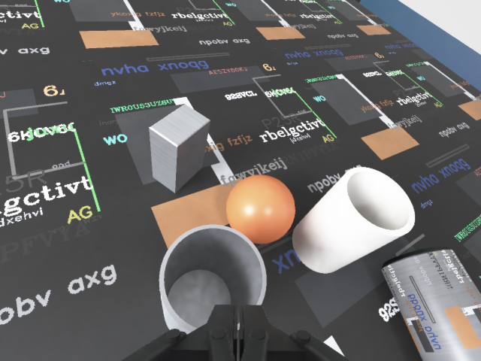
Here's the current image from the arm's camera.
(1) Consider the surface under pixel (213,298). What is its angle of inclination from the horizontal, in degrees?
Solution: around 0°
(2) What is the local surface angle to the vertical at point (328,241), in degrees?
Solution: around 0°
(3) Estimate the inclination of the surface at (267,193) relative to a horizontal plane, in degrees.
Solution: around 8°
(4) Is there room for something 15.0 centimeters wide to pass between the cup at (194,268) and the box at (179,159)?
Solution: no
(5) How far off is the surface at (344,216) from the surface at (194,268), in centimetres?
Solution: around 13.3 centimeters
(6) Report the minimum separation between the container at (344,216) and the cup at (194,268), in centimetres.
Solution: around 7.9 centimeters
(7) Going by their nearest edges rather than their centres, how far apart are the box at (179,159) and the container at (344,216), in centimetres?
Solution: around 12.7 centimeters
